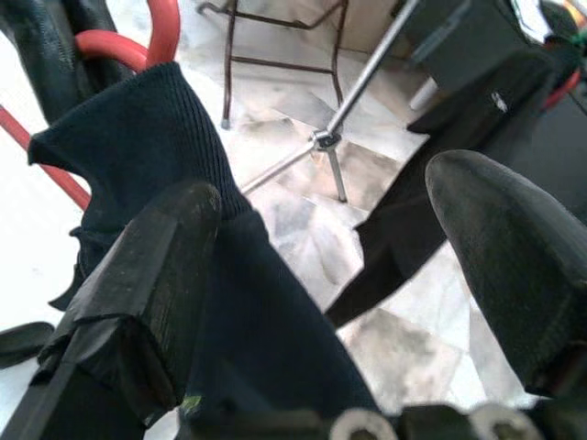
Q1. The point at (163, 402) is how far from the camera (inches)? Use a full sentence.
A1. The point at (163, 402) lies at roughly 2.7 inches from the camera.

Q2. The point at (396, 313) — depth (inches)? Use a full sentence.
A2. The point at (396, 313) lies at roughly 43.6 inches from the camera.

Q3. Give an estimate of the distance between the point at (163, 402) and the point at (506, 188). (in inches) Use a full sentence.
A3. The estimated distance from the point at (506, 188) to the point at (163, 402) is 3.0 inches.

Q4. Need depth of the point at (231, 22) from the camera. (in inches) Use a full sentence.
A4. The distance between the lens and the point at (231, 22) is 46.1 inches.

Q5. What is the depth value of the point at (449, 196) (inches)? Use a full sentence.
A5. Seen from the camera, the point at (449, 196) lies at a depth of 3.7 inches.

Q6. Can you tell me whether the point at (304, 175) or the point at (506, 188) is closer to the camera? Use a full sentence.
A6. In the comparison between the point at (304, 175) and the point at (506, 188), the closer to the camera is the point at (506, 188).

